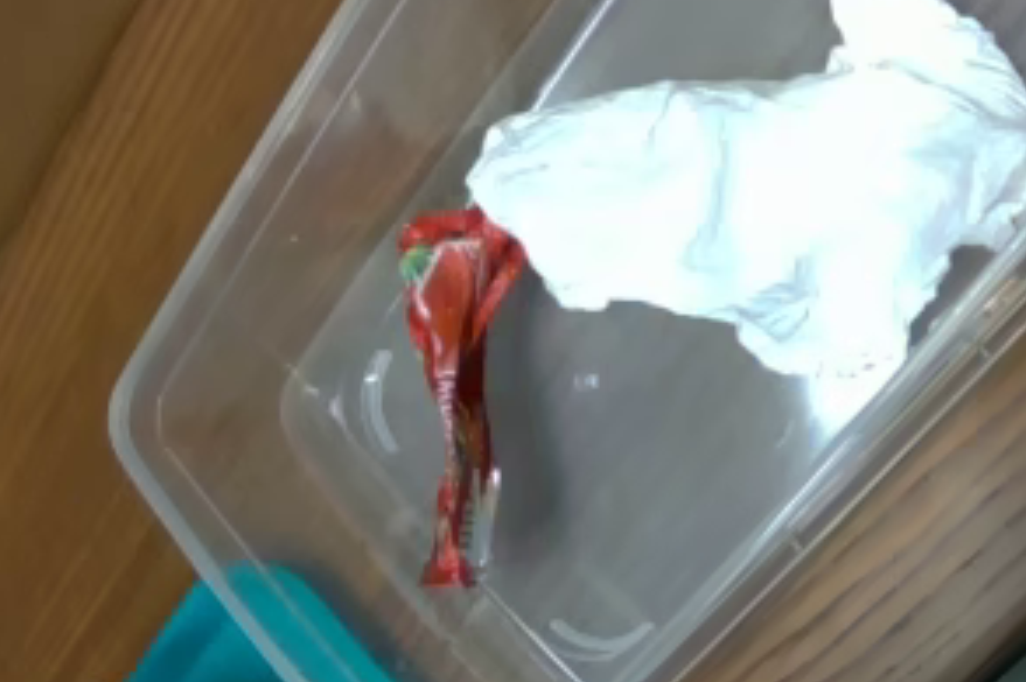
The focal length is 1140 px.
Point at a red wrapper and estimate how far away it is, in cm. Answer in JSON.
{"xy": [463, 264], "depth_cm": 39.6}
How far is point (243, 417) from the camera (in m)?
0.43
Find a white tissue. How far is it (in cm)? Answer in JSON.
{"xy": [761, 208], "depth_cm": 33.7}
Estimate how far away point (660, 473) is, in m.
0.40
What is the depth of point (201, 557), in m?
0.35
